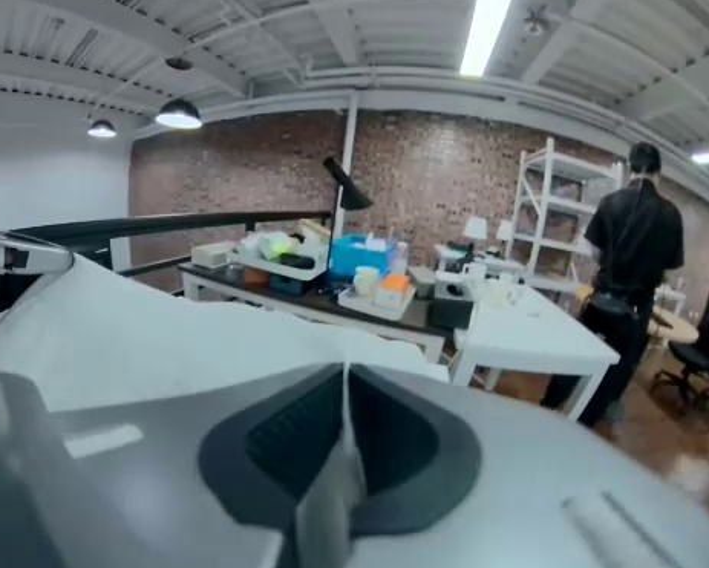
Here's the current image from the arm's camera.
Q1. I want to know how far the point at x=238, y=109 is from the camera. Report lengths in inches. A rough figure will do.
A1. ~110 inches.

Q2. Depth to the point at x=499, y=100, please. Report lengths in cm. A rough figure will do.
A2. ~199 centimeters.

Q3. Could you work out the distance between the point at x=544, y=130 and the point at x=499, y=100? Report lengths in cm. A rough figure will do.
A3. ~66 centimeters.

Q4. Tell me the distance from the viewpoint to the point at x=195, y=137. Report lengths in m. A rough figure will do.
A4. ~3.16 meters.

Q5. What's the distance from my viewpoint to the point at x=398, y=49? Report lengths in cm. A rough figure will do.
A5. ~177 centimeters.

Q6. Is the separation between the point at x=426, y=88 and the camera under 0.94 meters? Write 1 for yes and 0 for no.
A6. 0

